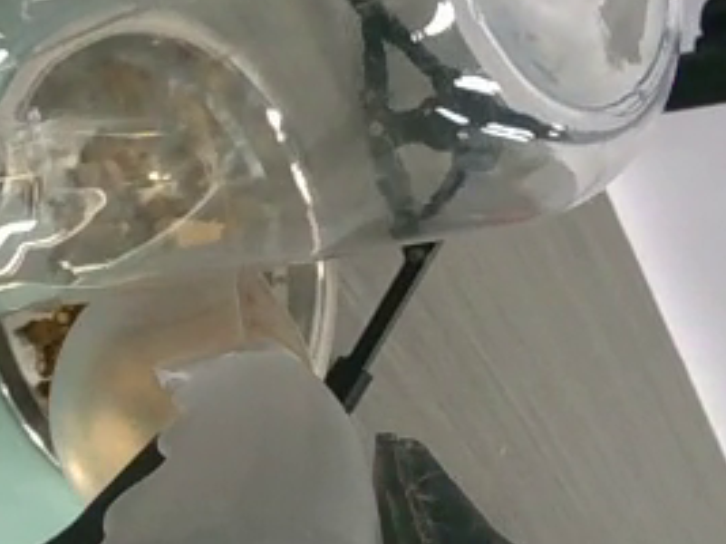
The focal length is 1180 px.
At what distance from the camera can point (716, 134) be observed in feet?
2.105

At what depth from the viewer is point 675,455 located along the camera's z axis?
0.719m

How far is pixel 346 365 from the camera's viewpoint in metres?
0.438

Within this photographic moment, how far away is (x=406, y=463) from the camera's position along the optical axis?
13.7 cm

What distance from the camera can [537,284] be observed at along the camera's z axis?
590 millimetres

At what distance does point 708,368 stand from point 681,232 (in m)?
0.111

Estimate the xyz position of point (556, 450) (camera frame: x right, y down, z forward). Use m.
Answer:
(0.097, 0.091, 0.597)

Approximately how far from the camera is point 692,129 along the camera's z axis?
2.117 feet

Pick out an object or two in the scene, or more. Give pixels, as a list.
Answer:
- clear scoop [237, 4]

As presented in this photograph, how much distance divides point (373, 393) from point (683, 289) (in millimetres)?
318

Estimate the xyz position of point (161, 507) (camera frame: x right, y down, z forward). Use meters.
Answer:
(-0.017, 0.020, 0.098)

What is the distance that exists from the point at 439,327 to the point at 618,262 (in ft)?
0.644

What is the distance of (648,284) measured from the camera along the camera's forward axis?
2.314ft

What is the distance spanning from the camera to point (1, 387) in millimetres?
262
